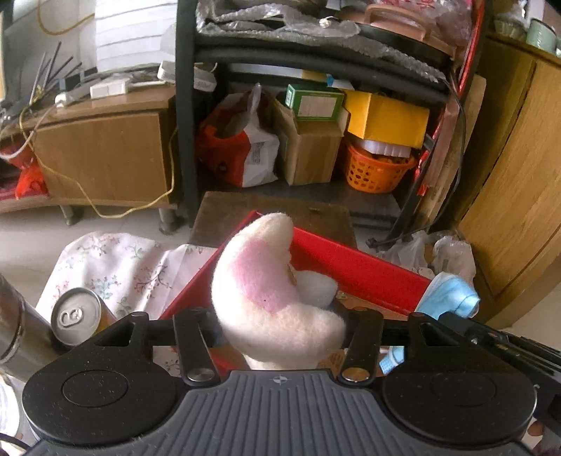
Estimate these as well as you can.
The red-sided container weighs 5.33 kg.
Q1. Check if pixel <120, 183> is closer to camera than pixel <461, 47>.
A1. No.

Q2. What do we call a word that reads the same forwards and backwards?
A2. It is called a palindrome.

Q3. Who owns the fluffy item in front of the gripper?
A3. I can't tell from the photo who owns it.

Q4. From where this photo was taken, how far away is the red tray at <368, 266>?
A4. 30 cm.

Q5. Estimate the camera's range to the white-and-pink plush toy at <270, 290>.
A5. 9 cm.

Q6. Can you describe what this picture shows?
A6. A black two-jaw gripper is near a soft white-and-pink item above a red-sided container, with a cluttered black shelf unit behind.

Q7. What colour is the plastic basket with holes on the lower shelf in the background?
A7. Orange

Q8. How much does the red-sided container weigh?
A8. 5.33 kg

